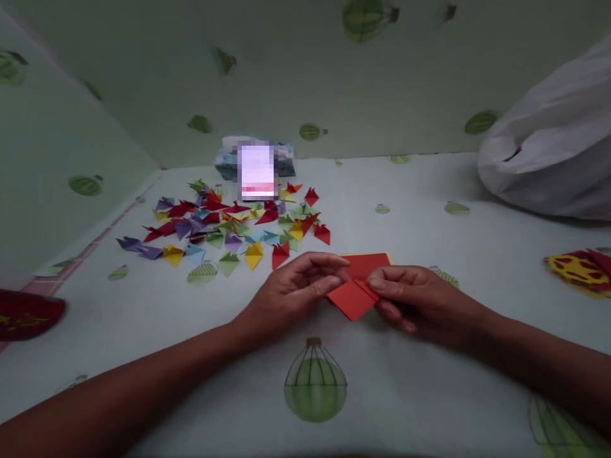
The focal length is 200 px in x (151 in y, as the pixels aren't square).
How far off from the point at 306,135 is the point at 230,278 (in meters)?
0.444

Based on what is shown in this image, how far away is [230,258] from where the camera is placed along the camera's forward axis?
31.8cm

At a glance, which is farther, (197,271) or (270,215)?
(270,215)

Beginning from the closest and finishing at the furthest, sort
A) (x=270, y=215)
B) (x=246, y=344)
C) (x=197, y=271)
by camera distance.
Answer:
1. (x=246, y=344)
2. (x=197, y=271)
3. (x=270, y=215)

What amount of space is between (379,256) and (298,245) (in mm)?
131

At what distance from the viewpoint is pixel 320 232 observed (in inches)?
13.28

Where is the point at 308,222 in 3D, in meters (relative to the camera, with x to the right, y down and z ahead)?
(0.005, -0.015, 0.345)

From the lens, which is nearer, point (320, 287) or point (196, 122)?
point (320, 287)

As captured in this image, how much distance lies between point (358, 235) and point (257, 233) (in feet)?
0.575

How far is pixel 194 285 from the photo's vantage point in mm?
295

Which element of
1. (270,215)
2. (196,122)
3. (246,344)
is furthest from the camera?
(196,122)

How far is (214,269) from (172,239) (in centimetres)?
12.9

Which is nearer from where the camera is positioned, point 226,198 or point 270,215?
point 270,215

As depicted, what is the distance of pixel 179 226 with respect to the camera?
361 mm

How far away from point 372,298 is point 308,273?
76 millimetres

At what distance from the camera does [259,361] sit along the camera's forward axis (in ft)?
0.704

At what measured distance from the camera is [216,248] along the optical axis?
343 mm

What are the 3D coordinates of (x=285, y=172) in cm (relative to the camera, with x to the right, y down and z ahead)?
(-4.6, -17.4, 47.0)

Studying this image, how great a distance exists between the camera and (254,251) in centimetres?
31.8

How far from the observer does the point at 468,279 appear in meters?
0.263

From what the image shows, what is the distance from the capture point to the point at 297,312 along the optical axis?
18.4 cm

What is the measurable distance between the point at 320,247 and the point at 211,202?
26.6 cm

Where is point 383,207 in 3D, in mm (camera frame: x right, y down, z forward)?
(149, -53, 373)
